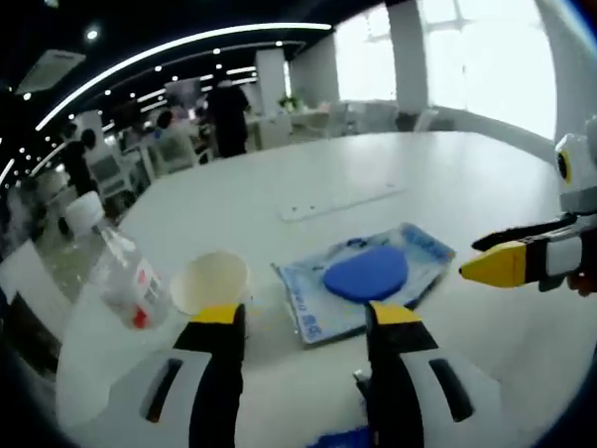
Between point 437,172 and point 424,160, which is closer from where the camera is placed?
point 437,172

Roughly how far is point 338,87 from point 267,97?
1939 mm

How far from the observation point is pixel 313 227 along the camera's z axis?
345 millimetres

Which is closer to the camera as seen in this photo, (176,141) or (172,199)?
(172,199)

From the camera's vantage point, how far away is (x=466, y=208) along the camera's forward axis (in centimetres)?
33.1

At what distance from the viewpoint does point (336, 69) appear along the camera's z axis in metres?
3.541

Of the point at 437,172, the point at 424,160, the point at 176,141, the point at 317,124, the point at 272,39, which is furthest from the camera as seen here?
the point at 272,39

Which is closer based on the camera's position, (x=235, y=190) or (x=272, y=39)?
(x=235, y=190)

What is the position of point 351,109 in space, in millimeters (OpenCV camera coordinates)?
(693, -1502, 2419)

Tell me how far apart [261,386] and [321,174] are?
491mm

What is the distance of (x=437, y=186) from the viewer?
1.388 feet

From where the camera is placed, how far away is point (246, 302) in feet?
0.527

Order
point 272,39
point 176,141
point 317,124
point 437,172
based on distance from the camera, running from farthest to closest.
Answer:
point 272,39
point 317,124
point 176,141
point 437,172

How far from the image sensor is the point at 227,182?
581 millimetres

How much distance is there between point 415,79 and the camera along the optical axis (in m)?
1.997

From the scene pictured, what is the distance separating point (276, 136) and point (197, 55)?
325.1 cm

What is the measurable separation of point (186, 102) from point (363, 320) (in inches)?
130.25

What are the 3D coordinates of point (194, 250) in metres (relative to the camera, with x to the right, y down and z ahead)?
(-0.174, 0.045, 0.323)

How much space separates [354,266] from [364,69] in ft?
13.091

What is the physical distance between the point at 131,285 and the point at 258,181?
18.34 inches

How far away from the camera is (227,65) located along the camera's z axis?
175.33 inches

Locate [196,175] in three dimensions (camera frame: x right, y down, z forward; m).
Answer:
(-0.373, -0.172, 0.694)

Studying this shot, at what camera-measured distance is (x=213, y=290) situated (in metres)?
0.159
